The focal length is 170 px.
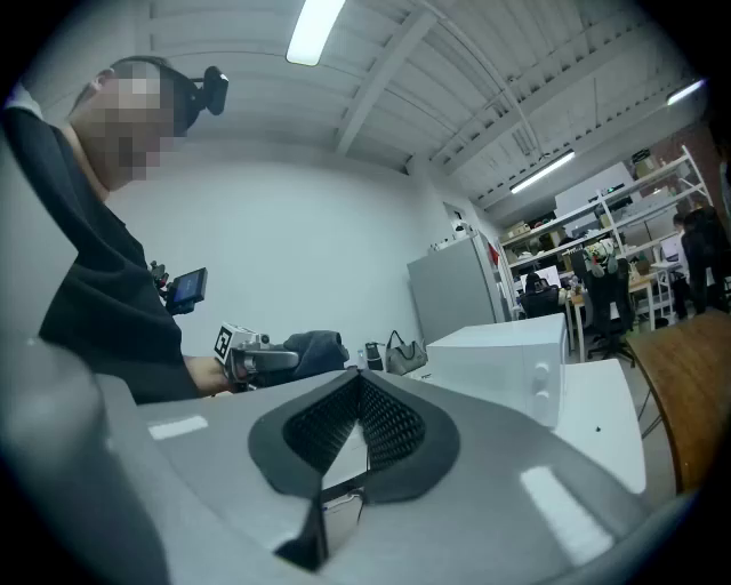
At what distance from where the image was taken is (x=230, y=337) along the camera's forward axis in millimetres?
246

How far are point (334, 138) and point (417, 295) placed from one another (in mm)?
1709

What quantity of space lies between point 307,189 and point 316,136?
732 mm

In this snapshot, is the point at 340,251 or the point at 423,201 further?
the point at 423,201

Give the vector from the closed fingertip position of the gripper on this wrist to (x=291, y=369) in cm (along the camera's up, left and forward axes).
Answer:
(-7.1, 10.4, 13.2)

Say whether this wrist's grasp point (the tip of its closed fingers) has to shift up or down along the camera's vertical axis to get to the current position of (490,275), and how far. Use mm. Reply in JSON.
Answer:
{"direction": "up", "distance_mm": 121}

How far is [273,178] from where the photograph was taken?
42.67 inches

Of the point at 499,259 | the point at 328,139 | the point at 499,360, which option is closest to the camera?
the point at 499,360

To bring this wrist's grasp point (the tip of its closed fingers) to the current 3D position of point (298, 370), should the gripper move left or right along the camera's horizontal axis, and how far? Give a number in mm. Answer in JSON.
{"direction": "left", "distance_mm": 91}

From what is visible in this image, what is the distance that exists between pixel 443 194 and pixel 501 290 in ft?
4.239

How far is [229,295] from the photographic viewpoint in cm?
80.6

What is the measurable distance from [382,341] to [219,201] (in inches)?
57.09

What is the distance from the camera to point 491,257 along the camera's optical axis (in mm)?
957

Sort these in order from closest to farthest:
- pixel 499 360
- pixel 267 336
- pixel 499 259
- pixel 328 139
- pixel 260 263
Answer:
1. pixel 267 336
2. pixel 499 360
3. pixel 260 263
4. pixel 328 139
5. pixel 499 259

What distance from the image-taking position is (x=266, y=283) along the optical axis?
3.011 feet

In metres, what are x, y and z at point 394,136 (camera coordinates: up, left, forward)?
(1.621, -0.318, 1.489)

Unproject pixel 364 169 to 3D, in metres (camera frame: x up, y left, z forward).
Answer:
(1.199, -0.001, 1.555)

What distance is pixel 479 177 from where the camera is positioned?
227.1 cm

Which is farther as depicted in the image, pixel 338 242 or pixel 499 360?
pixel 338 242

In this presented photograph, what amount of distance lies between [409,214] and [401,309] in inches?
39.38

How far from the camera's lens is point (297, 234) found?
1073mm

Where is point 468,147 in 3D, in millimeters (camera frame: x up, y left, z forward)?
(1750, -1297, 1614)

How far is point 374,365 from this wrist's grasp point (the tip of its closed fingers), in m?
0.986

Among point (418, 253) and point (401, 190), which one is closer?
point (418, 253)

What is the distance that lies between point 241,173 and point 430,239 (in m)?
1.786

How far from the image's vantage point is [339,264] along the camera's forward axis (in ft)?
3.817

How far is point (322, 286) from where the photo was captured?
1.070 metres
